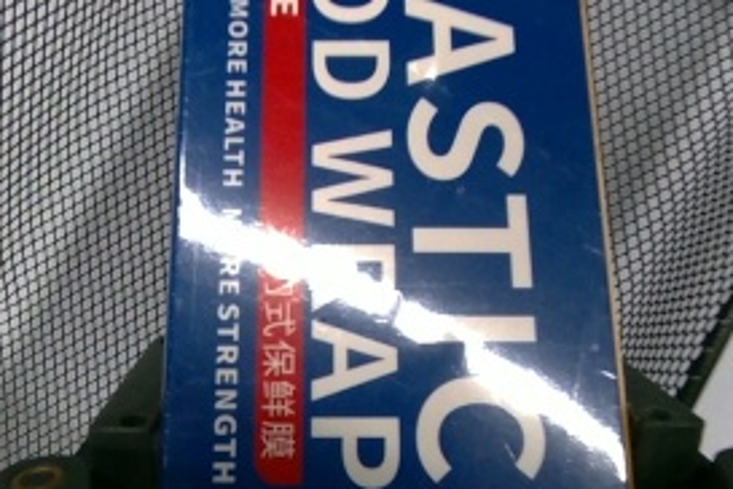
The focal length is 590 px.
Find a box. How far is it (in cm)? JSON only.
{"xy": [396, 463], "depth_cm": 6.0}
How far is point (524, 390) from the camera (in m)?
0.063
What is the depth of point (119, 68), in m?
0.197
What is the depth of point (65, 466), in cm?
6.8
